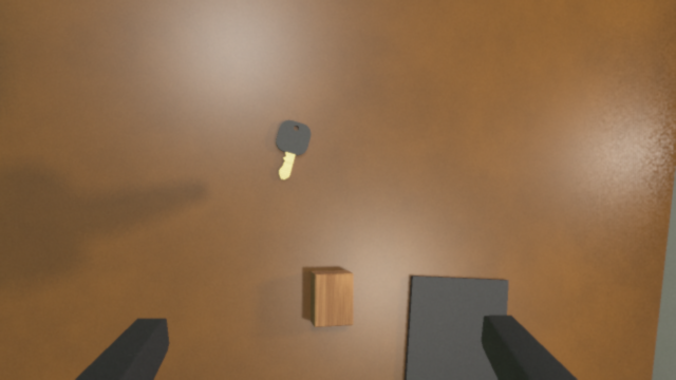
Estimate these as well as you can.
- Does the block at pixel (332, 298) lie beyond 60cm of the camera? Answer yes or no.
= No
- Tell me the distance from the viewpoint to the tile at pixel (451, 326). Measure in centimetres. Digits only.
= 36.1
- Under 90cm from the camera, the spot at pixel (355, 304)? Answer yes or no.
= Yes
